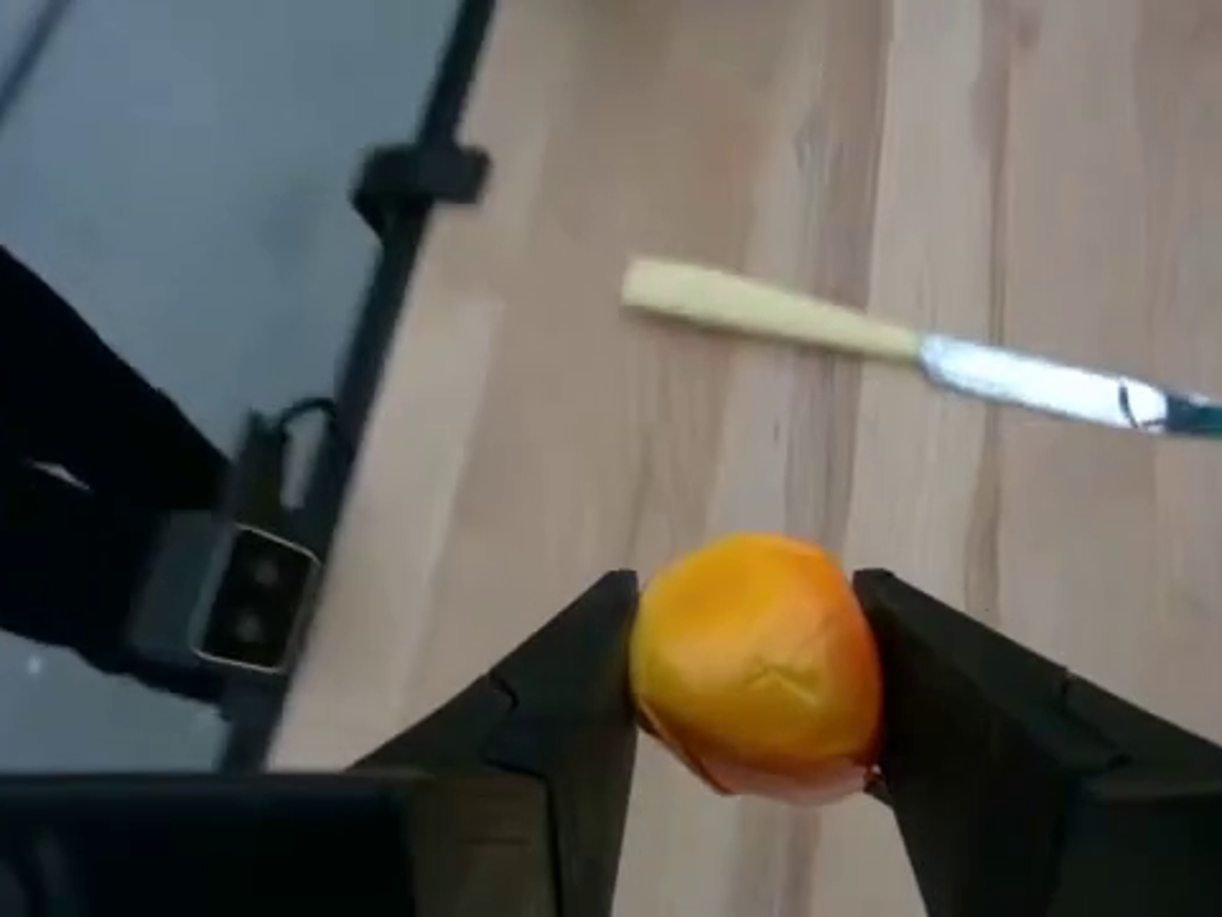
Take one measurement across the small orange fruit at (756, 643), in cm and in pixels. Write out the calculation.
Real span ≈ 2.9 cm
Opposite edges: (756, 533), (756, 796)
Span in the image = 796 - 533 = 263 px
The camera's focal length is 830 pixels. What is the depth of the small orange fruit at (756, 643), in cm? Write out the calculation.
Distance from the camera = focal length * real span / span in the image = 830 * 2.9 / 263 = 9.2 cm
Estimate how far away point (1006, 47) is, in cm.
32.8
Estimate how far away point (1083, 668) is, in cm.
24.5
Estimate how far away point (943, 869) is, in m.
0.08
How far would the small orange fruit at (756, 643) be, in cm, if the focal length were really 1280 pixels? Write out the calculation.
Distance from the camera = focal length * real span / span in the image = 1280 * 2.9 / 263 = 14.1 cm
